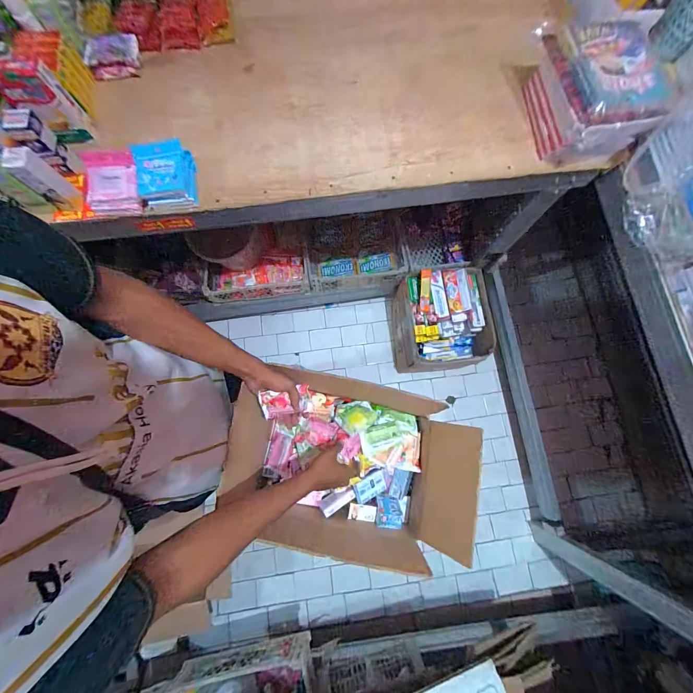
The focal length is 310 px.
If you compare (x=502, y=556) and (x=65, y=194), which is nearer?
(x=65, y=194)

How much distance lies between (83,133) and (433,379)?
1.34m

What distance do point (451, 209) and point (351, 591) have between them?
5.110ft

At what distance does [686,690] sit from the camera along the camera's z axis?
3.014ft

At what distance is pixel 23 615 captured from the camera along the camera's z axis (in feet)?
0.68

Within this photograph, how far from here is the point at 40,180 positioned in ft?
1.83

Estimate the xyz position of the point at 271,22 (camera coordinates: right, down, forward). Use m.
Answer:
(-0.192, -0.829, 0.787)

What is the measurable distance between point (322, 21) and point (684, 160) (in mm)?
845

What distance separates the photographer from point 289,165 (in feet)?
2.23

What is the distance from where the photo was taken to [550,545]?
119.1 centimetres

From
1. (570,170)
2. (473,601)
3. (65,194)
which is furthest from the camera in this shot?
(473,601)

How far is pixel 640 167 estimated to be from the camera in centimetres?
66.2

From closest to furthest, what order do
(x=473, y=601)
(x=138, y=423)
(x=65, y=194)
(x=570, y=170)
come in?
(x=138, y=423) → (x=65, y=194) → (x=570, y=170) → (x=473, y=601)

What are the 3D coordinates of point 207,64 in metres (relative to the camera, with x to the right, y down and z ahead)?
(-0.335, -0.680, 0.742)

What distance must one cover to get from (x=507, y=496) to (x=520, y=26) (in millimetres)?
1541

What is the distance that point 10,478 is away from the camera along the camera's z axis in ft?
0.62

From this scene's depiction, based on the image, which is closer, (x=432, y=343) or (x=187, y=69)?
(x=187, y=69)

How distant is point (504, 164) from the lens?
0.71 metres

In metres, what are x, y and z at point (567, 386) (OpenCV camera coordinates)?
(0.992, 0.182, 1.382)

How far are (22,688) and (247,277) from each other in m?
1.18

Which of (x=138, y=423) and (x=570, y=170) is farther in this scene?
(x=570, y=170)

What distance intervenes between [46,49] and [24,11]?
3.51 inches

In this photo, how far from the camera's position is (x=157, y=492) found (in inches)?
16.03
